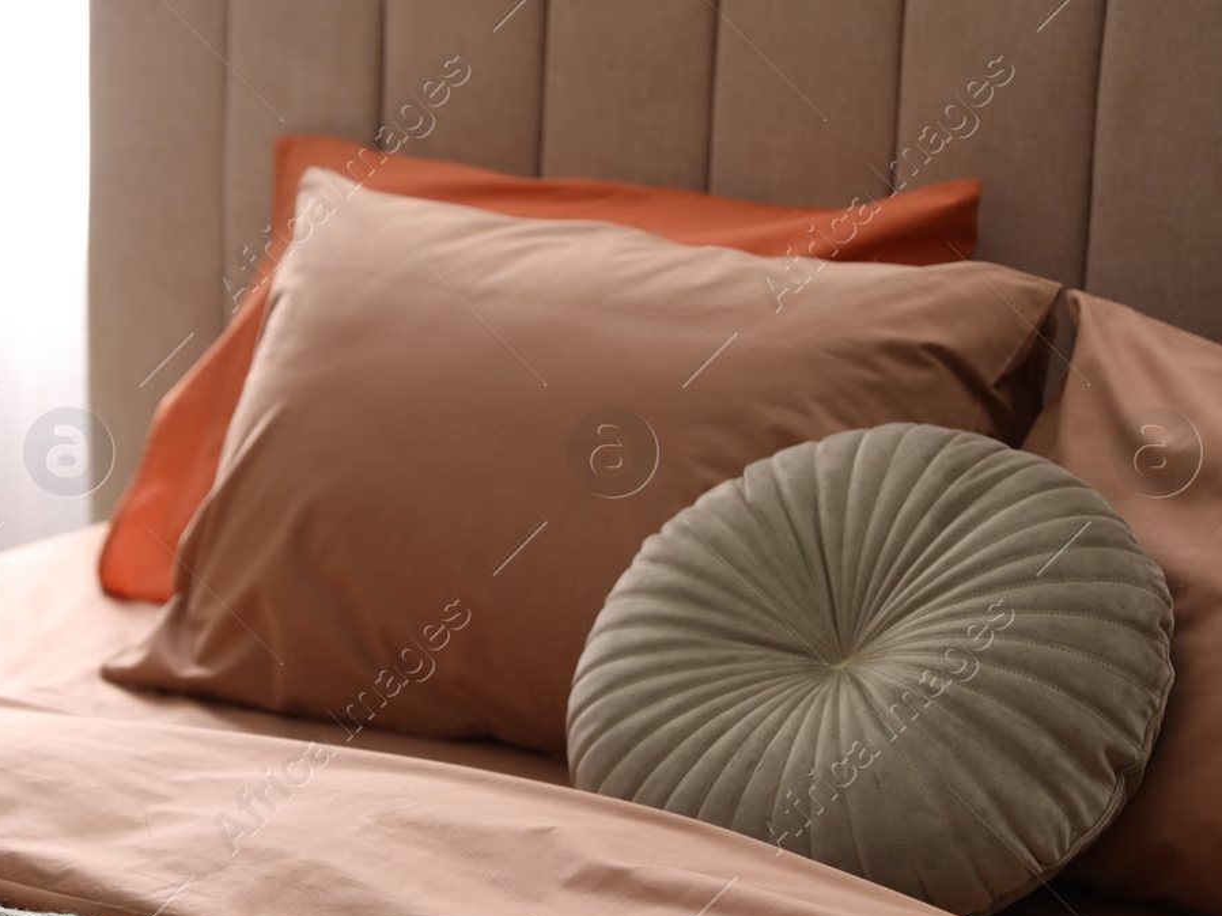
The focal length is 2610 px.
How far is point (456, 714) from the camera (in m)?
1.626
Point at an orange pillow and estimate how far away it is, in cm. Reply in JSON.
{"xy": [511, 196], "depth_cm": 184.1}
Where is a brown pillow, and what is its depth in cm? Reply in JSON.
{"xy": [525, 446], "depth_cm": 157.7}
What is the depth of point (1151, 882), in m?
1.431
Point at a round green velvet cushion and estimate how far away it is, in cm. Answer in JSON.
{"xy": [885, 663], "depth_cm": 142.3}
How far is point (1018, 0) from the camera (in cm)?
170.8
